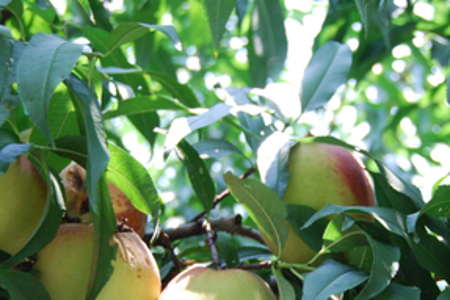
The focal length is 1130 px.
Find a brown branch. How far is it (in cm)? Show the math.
Position in the image: (215, 225)
Edges: (145, 237), (259, 231)
Size in the image = √((259 - 145)² + (237 - 231)²) = 114 px
Physical size ≈ 7.4 cm
Distance from the camera = focal length × physical size / size in the image = 1130 × 7.4 / 114 = 73.4 cm
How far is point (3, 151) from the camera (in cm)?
56.0
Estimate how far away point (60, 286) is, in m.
0.614
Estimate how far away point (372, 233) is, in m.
0.603
